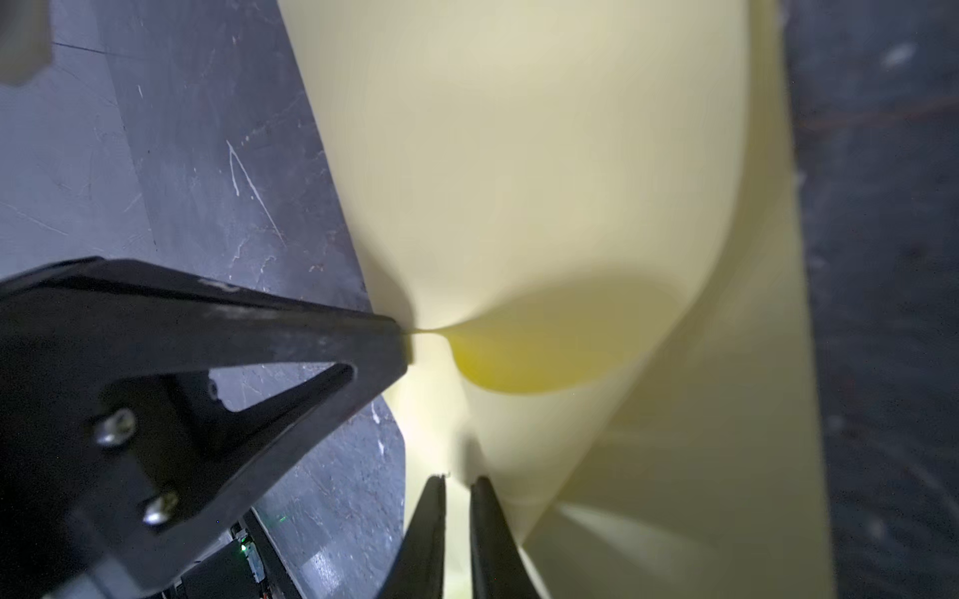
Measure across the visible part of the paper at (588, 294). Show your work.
True size ~ 9.1 cm
Opposite edges: (389, 315), (801, 272)
Size in pixels = sqrt((801 - 389)**2 + (315 - 272)**2) = 414 px
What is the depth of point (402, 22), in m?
0.072
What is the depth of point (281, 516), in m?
0.277
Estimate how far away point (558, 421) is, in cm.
7.3
